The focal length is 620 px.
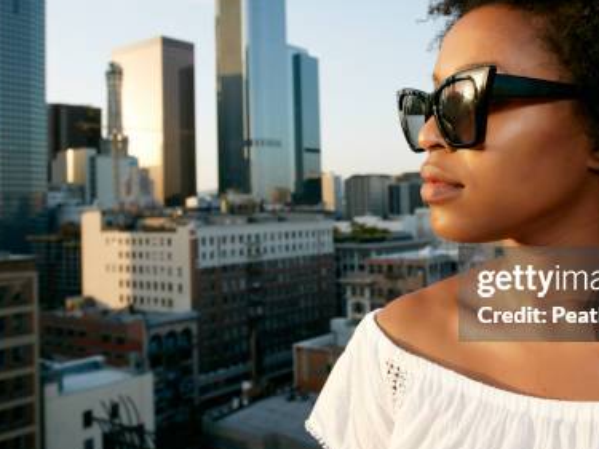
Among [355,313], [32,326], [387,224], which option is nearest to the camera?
[32,326]

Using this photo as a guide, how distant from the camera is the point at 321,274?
2468 inches

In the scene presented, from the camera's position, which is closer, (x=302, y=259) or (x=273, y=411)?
(x=273, y=411)

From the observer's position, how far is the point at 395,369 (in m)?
1.50

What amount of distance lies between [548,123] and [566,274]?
0.32 m

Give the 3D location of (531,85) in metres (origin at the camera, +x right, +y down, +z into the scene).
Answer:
(0.48, -0.29, 1.23)

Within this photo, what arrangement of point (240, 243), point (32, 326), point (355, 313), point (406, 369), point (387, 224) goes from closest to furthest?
point (406, 369)
point (32, 326)
point (355, 313)
point (240, 243)
point (387, 224)

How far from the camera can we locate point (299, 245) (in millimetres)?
60577

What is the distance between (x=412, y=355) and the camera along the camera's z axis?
1485 millimetres

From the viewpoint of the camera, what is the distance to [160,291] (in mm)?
53950

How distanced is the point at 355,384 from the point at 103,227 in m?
61.1

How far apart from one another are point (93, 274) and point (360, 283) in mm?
26849

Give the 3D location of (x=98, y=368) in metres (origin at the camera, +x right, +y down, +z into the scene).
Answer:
(-10.32, 7.40, 34.17)

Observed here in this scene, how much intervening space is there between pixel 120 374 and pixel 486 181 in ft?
110

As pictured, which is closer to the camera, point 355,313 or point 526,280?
point 526,280

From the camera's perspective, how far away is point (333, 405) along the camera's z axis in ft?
5.25

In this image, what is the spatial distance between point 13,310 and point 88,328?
17.6 metres

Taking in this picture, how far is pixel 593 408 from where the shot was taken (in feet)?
3.93

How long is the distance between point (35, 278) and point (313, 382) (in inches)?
573

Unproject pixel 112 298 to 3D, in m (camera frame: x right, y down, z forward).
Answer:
(-16.62, 6.51, 58.68)

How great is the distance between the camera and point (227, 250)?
53.9m

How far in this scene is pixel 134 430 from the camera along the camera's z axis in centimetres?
1123
